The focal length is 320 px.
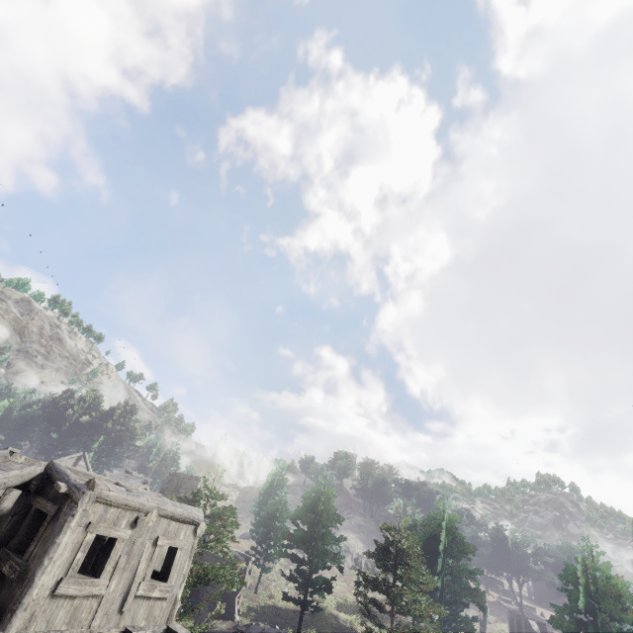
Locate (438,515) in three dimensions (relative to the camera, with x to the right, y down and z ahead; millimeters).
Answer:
(10999, 17946, 28500)

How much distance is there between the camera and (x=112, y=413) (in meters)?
56.4

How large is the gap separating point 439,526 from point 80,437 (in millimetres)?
60441

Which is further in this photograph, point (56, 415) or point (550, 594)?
point (550, 594)

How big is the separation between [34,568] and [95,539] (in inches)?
124

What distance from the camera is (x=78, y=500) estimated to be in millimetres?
8117

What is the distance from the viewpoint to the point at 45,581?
7.33 metres

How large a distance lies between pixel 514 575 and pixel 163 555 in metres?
68.4

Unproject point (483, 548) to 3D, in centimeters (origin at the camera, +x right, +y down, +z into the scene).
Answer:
(3228, 4493, 6131)

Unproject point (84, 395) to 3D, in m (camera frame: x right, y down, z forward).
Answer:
(-47.50, 16.10, 64.81)

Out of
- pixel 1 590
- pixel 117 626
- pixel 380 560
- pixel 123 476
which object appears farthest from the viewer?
pixel 123 476

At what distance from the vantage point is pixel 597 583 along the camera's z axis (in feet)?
68.3

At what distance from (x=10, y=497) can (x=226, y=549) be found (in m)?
10.5

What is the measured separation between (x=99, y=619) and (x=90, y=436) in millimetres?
57411

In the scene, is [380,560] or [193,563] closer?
[193,563]

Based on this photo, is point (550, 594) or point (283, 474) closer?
point (283, 474)

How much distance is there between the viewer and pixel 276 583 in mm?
34625

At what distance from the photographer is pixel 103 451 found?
5494 centimetres

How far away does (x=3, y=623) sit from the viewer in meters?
6.75

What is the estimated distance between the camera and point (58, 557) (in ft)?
25.0

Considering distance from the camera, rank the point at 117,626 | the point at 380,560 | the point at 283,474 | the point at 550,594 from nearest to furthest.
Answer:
the point at 117,626, the point at 380,560, the point at 283,474, the point at 550,594

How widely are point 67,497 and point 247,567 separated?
24.1 meters

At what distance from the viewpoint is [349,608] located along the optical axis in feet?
109
